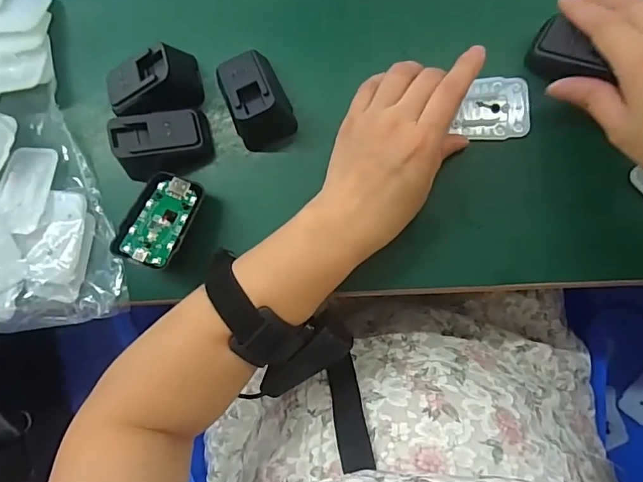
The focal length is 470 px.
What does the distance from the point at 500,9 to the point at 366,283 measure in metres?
0.22

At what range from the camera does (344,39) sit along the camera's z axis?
1.161 ft

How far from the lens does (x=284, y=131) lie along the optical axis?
353mm

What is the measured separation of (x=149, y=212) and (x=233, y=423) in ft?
0.74

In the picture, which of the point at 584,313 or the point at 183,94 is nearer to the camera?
the point at 183,94

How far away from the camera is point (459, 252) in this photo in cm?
33.3

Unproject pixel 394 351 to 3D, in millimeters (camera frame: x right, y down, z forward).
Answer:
(62, 93, 395)

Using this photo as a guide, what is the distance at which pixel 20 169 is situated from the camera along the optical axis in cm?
36.2

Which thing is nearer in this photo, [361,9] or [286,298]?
[286,298]

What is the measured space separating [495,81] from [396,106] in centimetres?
9.7

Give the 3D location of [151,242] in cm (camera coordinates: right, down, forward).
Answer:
(-11.8, 0.1, 32.6)

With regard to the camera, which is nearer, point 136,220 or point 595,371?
point 136,220

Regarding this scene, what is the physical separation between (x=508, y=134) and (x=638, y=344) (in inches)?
17.10

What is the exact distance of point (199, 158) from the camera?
350mm

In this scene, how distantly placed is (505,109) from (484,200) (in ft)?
0.22

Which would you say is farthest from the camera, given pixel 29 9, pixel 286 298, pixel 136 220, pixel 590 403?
pixel 590 403

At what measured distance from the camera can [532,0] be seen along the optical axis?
1.113 ft

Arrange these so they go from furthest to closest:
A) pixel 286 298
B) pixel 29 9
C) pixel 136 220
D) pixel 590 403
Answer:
pixel 590 403, pixel 29 9, pixel 136 220, pixel 286 298

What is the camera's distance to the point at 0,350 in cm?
52.5

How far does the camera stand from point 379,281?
326mm

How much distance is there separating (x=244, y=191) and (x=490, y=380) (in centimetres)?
24.1

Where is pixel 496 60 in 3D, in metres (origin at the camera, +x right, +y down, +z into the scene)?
(0.127, -0.131, 0.339)

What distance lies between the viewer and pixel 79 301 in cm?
35.1
